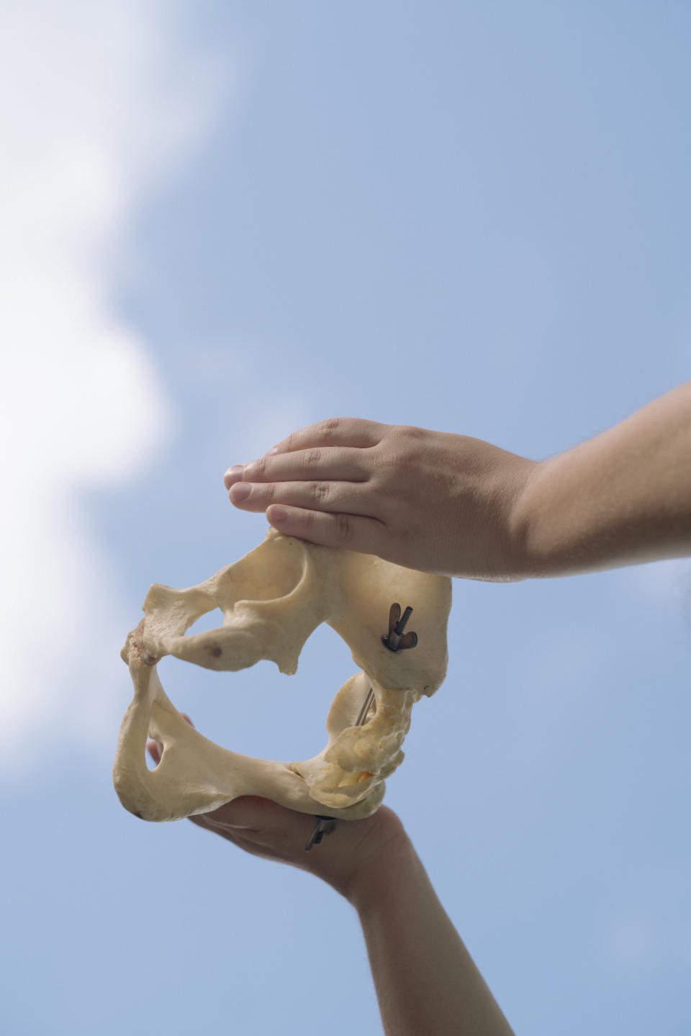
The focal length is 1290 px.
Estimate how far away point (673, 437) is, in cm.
58.2
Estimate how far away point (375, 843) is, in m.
0.817
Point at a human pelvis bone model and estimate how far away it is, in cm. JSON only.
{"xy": [281, 635], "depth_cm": 70.8}
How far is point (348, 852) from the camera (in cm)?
81.5
